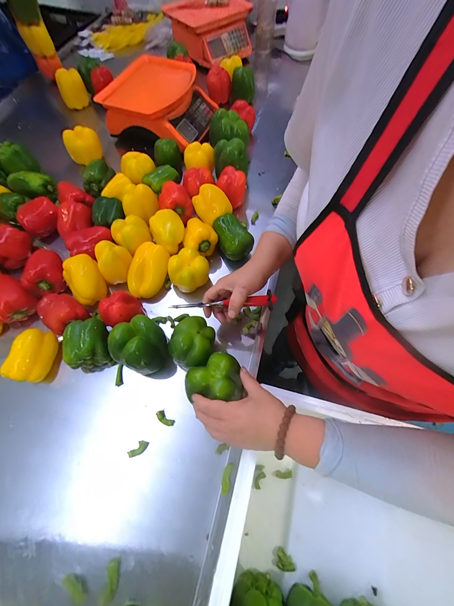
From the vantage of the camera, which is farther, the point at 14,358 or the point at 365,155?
the point at 14,358

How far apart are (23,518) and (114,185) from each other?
669mm

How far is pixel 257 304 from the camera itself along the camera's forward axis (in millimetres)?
422

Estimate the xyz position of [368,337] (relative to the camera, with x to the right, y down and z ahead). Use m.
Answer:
(0.127, 0.031, 0.217)

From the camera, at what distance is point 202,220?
59.6 cm

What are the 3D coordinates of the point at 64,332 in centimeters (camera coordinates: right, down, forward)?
(-30.5, 5.6, 45.3)

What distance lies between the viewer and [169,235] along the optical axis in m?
0.523

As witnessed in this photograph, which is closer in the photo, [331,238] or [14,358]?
[331,238]

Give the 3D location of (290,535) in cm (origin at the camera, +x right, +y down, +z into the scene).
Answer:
(13.1, 48.1, 49.9)

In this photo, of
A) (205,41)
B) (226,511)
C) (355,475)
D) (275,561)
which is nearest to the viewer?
(355,475)

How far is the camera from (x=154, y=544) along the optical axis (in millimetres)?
370

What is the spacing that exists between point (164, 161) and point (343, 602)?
1.037m

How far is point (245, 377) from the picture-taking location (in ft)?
1.265

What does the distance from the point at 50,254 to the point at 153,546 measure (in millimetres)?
577

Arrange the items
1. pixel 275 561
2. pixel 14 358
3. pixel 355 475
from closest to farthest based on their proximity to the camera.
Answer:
pixel 355 475 < pixel 14 358 < pixel 275 561

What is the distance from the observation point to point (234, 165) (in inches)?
24.27

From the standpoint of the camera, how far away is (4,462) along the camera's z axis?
1.398ft

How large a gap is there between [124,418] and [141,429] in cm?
4.8

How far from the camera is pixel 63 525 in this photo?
1.266 ft

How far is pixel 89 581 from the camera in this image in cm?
34.6

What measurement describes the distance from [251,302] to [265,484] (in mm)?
422

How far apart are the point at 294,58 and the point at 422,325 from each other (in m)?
1.342

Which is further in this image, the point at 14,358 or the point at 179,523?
the point at 14,358
